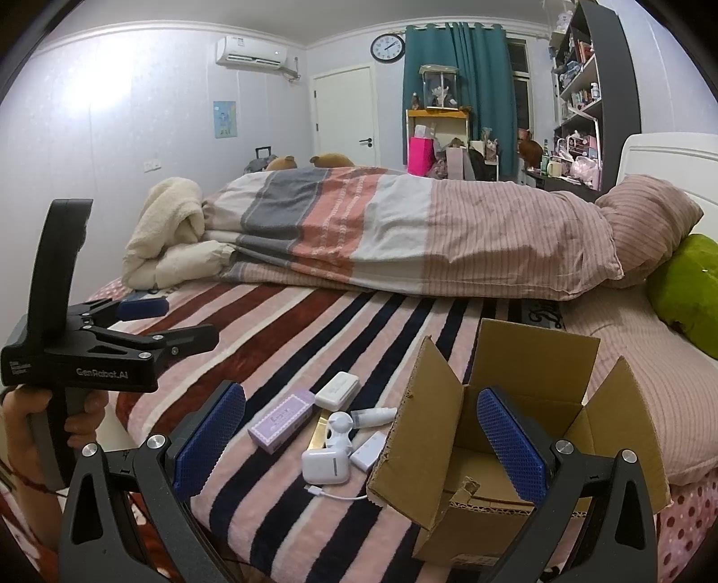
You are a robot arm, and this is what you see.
**How much farther off is the purple box at x=282, y=418 than the open cardboard box at x=466, y=428 in millimeters?**
54 mm

**How much farther off is pixel x=306, y=143 than the white earbud case at x=326, y=465 in millimeters?**
2806 mm

**How much farther off is pixel x=438, y=105 than pixel x=155, y=256 in millimeters?**
1425 mm

**How much farther off is pixel x=336, y=287 than pixel x=418, y=434 in millimeters?**
491 mm

